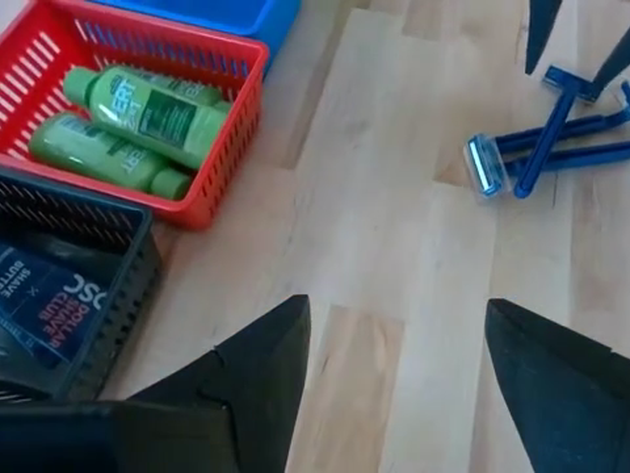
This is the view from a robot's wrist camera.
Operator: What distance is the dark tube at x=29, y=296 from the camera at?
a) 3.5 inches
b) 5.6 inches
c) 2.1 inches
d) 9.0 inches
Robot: d
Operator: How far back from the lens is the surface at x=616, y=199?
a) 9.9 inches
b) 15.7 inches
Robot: a
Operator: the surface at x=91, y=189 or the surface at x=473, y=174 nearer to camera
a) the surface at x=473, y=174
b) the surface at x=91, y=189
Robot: b
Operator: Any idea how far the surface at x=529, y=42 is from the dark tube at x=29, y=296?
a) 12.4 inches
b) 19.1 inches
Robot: a
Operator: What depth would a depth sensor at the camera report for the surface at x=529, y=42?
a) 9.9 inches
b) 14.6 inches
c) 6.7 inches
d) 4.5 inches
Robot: a
